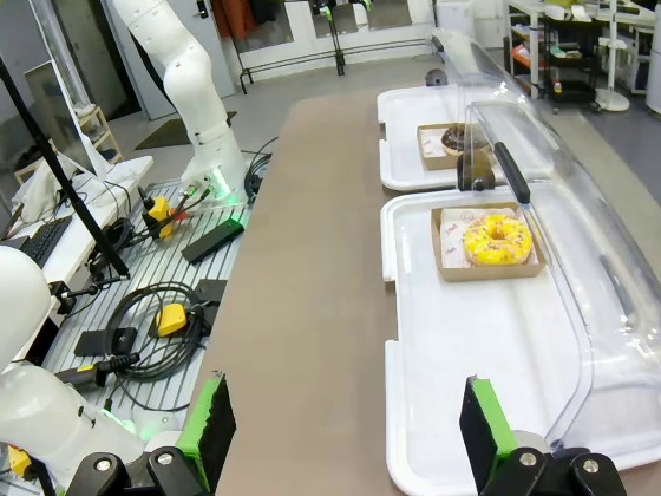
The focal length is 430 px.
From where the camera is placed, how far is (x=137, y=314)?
836mm

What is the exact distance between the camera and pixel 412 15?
12.709 feet

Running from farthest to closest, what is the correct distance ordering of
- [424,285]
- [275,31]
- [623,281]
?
[275,31], [424,285], [623,281]

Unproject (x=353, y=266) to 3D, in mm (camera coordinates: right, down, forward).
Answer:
(33, 26, 607)

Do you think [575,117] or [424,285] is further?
[575,117]

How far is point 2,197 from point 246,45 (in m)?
2.77

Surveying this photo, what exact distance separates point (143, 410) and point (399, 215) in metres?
0.54

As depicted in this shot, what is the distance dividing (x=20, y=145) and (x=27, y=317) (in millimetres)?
3469

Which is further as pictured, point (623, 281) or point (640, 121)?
point (640, 121)

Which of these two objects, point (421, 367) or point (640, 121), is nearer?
point (421, 367)

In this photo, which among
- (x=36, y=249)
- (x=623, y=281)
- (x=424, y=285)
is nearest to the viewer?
(x=623, y=281)

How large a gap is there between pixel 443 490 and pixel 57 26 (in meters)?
4.93

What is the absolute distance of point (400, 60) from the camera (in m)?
3.95

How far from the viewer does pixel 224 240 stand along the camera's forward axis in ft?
3.20

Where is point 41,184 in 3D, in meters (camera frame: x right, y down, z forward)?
(-0.924, -0.214, 1.143)

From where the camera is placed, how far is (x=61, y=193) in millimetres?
1201

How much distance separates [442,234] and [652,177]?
2282 millimetres

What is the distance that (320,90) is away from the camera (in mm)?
3672

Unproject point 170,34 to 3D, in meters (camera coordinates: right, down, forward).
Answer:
(-0.368, -0.498, 0.860)

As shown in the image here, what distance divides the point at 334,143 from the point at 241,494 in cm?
73.0

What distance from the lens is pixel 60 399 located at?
43.0 centimetres

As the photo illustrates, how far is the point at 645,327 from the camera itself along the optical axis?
247 millimetres

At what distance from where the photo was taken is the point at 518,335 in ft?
1.49
